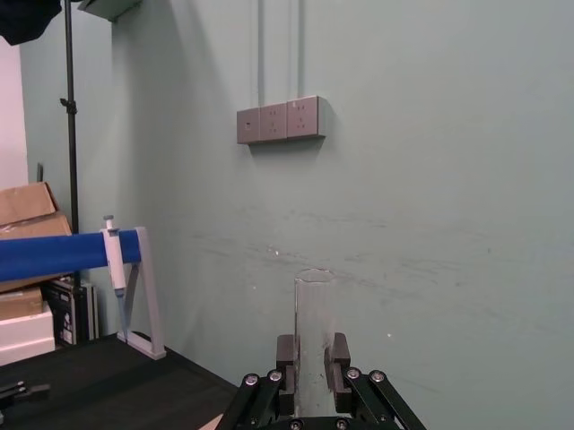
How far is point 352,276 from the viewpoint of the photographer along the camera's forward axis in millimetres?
800

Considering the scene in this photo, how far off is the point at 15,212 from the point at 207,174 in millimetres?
1046

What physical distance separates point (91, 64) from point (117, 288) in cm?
134.0

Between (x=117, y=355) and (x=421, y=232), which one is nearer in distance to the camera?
(x=421, y=232)

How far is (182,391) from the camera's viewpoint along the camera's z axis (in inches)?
24.78

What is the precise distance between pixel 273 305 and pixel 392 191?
1.485 feet

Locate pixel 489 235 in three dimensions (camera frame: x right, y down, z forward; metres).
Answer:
(0.352, 0.026, 0.622)

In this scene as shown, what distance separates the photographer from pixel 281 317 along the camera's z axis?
945 millimetres

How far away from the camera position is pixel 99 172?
1.582 m

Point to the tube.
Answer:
[315, 313]

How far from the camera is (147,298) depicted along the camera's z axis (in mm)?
747

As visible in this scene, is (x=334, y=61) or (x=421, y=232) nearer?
(x=421, y=232)

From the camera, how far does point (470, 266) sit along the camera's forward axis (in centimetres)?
64.3

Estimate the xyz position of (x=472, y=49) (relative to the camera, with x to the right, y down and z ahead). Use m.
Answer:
(0.322, -0.304, 0.621)

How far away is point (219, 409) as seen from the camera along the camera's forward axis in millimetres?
579

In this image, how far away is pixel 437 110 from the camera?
663 millimetres

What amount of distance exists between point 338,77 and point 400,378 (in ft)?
2.196

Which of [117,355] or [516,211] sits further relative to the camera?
[117,355]
